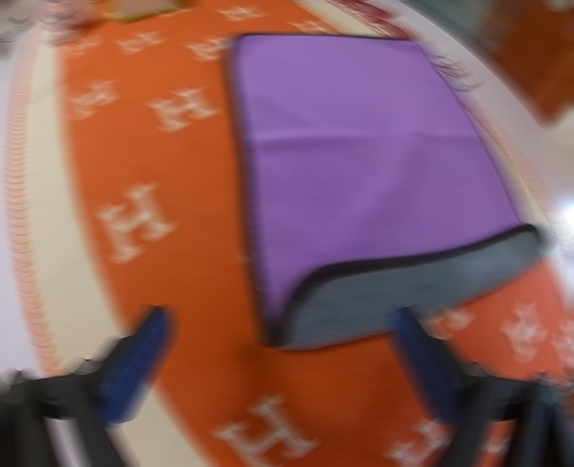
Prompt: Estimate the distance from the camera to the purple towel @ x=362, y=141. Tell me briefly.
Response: 0.229 metres or so.

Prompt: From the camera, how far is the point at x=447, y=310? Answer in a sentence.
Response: I'd say 0.186 metres.

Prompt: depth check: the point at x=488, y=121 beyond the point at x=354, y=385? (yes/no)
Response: yes

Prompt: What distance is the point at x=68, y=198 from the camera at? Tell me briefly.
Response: Estimated at 0.182 metres.

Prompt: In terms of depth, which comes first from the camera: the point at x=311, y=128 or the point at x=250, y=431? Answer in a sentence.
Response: That would be the point at x=250, y=431.

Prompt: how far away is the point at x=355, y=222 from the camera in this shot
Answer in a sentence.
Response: The point at x=355, y=222 sits about 0.198 metres away.

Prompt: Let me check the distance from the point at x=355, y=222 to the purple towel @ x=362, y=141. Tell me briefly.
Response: Just about 0.080 metres.

